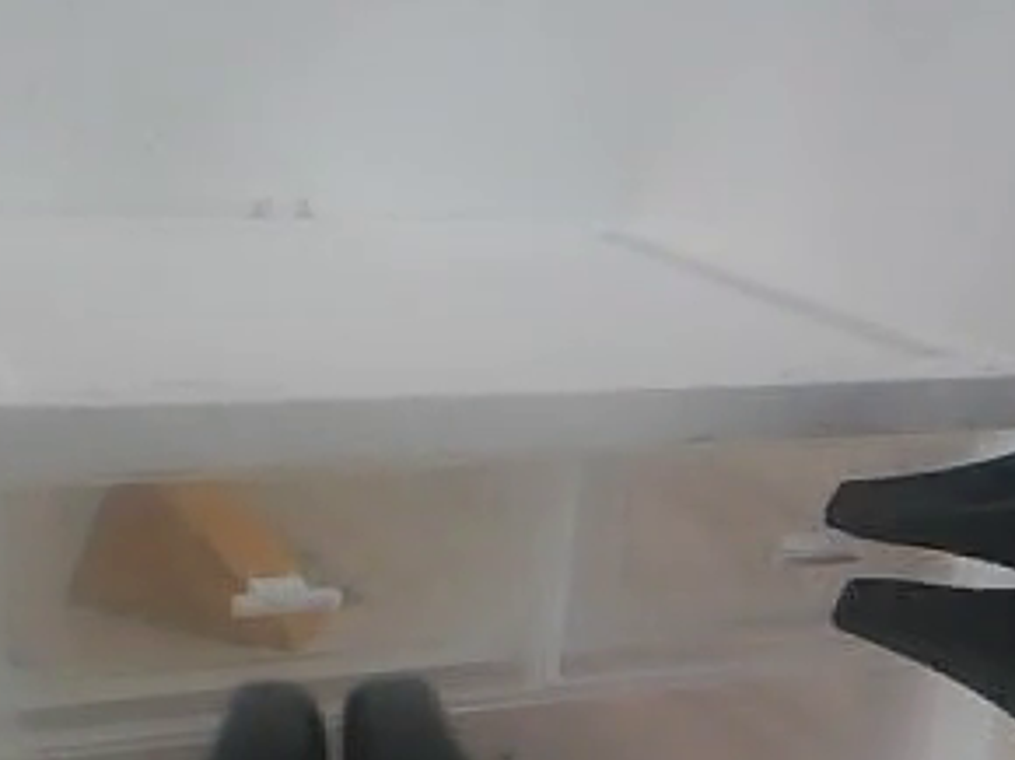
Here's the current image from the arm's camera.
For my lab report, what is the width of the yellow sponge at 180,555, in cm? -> 3.9
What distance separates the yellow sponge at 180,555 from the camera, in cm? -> 44.1
